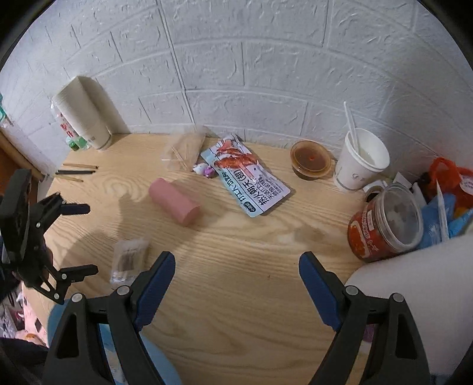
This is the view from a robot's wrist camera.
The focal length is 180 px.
Question: Between the snack packet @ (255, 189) and the pink roll, which is wider in real life?
Answer: The snack packet

Question: Horizontal position check: is the pink roll right or left of the snack packet in the image?
Answer: Left

